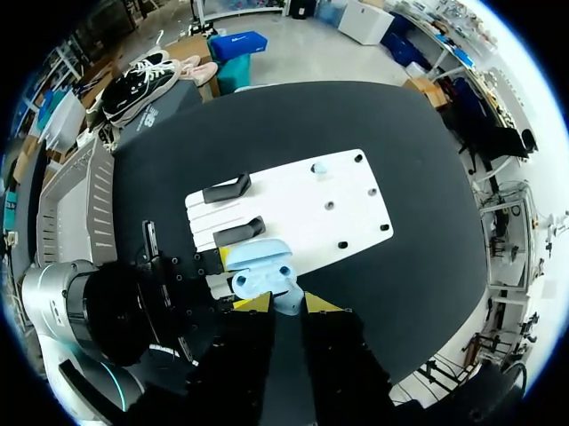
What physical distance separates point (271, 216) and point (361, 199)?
142mm

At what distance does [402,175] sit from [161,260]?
1.270ft

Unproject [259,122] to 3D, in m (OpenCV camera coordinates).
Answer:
(-0.050, -0.173, 0.285)

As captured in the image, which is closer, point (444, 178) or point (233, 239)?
point (233, 239)

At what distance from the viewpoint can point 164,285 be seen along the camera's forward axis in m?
0.122

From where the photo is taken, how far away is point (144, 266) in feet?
0.380

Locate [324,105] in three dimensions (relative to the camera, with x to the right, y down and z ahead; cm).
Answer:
(6.8, -22.6, 30.5)

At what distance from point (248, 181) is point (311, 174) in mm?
100

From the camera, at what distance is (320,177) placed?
0.902 feet

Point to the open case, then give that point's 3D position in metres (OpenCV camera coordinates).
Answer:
(262, 264), at (-0.019, 0.031, 0.136)

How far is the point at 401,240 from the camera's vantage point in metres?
0.288

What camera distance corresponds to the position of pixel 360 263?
0.899 ft

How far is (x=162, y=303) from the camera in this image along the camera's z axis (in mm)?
118

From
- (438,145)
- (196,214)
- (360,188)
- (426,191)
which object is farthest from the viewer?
(438,145)

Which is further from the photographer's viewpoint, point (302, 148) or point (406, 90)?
point (406, 90)

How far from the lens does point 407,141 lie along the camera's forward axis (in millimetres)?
319

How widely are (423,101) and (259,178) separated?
54.1cm

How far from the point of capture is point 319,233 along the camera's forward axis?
265mm
